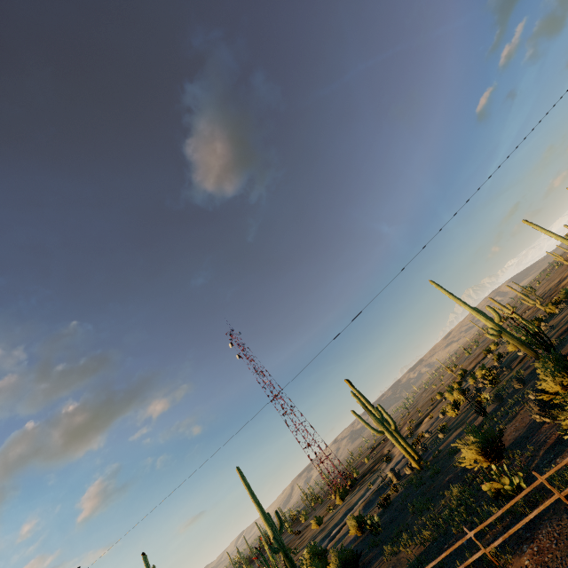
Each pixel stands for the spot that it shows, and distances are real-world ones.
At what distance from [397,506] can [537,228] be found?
29.2 meters

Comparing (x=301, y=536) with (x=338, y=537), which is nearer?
(x=338, y=537)

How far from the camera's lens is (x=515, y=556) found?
7.43 m

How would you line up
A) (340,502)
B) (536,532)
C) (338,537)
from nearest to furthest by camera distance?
(536,532) < (338,537) < (340,502)

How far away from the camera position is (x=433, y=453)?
2456cm

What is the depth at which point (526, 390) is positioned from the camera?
19.2 metres

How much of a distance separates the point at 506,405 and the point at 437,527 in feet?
41.1

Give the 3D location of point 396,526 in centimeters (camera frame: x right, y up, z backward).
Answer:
(689, -1489, -1742)

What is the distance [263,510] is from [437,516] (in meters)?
14.5

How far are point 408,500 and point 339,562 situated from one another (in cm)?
718

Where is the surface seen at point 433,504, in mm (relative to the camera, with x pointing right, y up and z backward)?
(8047, -11867, -15281)

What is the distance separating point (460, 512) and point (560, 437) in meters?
5.07

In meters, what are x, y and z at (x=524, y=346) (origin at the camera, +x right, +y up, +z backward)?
(19.56, -5.10, -23.14)

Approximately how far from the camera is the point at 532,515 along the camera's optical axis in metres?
7.47

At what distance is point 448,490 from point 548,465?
7765mm

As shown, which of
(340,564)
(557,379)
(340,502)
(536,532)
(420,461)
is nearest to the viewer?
(536,532)

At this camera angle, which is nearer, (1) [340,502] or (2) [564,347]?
(2) [564,347]

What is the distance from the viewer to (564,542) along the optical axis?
655 cm

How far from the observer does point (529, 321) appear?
136ft

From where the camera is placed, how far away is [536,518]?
8.05 m

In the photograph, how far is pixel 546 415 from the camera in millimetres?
13094

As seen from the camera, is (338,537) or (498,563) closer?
(498,563)
